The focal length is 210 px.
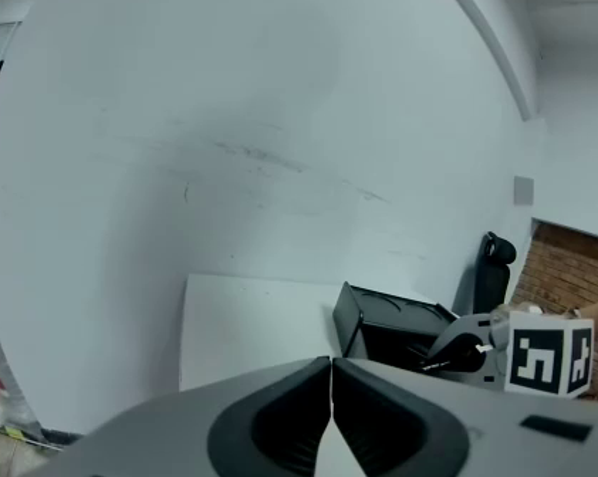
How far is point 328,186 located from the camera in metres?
0.544

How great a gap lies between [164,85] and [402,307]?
2.143 feet

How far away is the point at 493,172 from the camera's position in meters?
0.892

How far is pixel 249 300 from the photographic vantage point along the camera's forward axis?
1.373ft

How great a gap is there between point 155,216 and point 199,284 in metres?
0.167

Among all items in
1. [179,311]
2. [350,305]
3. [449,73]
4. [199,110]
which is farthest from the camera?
[449,73]

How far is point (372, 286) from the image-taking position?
2.287ft

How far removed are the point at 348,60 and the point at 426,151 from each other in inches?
15.80

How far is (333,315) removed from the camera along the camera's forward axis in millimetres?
436

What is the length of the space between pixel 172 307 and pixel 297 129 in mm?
502

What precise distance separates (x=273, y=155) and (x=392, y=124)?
38.1 cm

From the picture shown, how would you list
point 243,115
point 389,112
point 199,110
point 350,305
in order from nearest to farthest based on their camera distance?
point 350,305 → point 199,110 → point 243,115 → point 389,112

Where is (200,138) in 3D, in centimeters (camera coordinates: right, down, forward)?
(-20.3, -20.4, 41.1)

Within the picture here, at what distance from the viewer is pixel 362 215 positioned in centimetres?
60.7

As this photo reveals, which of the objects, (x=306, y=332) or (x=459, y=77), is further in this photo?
(x=459, y=77)

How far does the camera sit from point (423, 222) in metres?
0.727

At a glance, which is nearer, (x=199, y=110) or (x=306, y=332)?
(x=306, y=332)

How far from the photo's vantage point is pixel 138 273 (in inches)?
16.50

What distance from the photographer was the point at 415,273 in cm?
78.3

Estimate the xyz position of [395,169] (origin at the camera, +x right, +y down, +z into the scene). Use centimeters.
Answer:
(29.6, -22.1, 61.4)

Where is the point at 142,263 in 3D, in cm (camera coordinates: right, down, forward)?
(-33.8, 4.9, 42.0)

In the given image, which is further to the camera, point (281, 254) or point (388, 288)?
point (388, 288)

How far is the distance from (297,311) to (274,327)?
0.082 m
